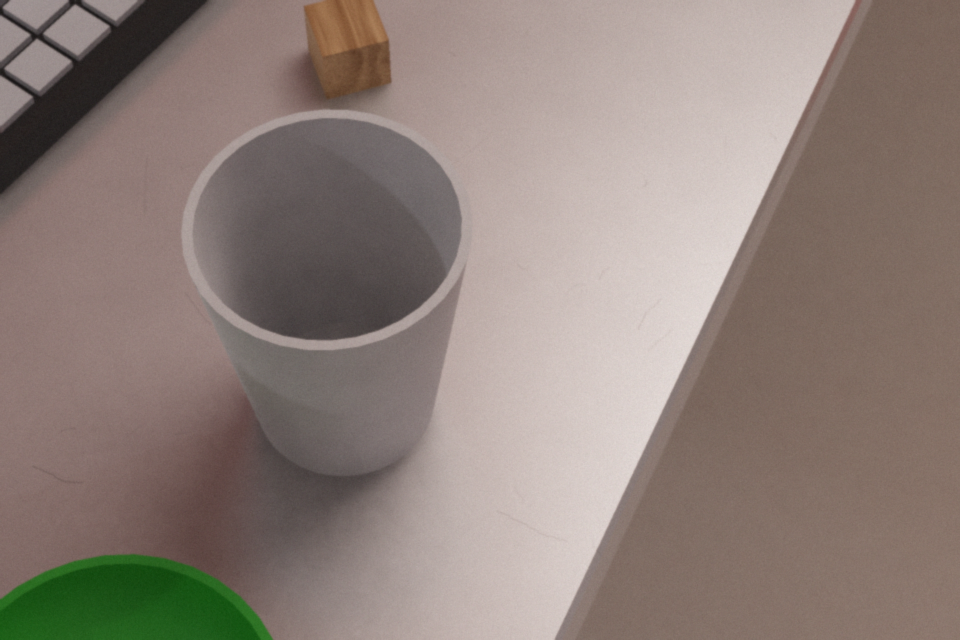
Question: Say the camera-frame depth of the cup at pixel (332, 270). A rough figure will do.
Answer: ~644 mm

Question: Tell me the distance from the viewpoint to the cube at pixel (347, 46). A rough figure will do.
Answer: ~698 mm

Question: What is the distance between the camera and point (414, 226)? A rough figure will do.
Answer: ~615 mm

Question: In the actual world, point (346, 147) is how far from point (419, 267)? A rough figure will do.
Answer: ~46 mm

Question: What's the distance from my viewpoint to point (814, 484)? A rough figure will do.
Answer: ~1687 mm

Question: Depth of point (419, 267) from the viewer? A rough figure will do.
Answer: ~625 mm

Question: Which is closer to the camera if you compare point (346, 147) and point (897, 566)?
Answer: point (346, 147)

